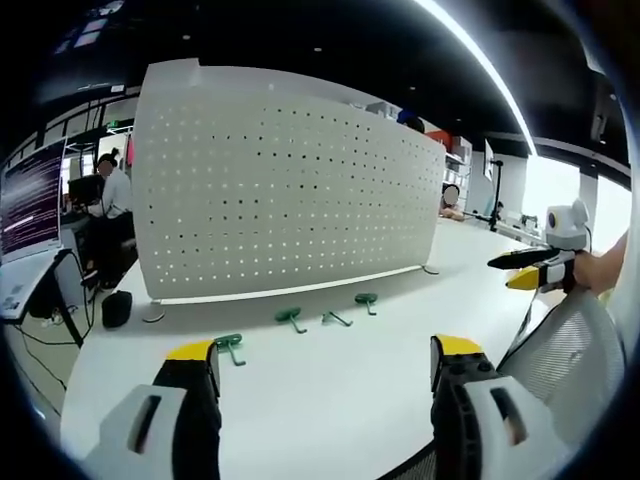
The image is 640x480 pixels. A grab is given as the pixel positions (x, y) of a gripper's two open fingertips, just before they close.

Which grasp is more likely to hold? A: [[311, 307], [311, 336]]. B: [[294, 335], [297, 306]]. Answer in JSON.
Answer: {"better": "B", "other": "misses"}

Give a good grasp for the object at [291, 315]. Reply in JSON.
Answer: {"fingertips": [[285, 332], [290, 307]]}

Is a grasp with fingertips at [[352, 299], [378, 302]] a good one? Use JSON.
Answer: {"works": true}

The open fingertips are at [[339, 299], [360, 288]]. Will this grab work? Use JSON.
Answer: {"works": false, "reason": "misses"}

